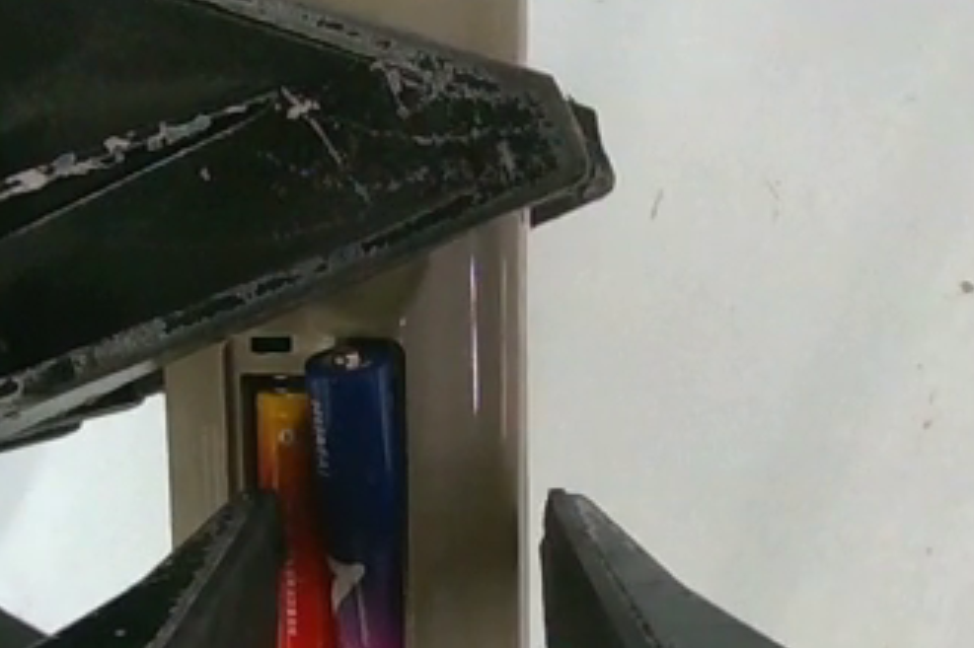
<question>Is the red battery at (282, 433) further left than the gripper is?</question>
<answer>Yes</answer>
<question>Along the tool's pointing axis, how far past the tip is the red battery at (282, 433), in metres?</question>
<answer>About 0.012 metres, forward only.</answer>
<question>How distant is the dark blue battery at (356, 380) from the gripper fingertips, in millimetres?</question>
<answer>Roughly 19 millimetres.</answer>
